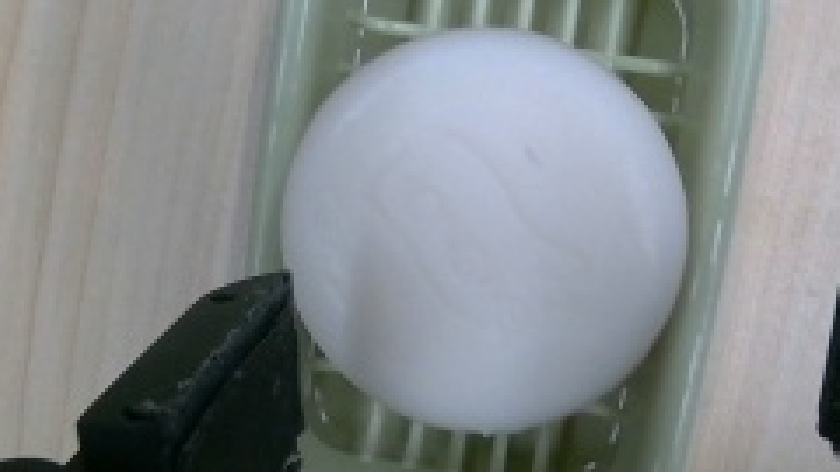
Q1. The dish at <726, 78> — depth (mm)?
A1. 131 mm.

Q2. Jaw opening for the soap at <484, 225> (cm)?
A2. 6.3 cm.

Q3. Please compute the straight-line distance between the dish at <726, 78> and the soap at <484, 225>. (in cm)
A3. 5.2 cm.

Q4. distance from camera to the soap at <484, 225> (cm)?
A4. 11.5 cm.

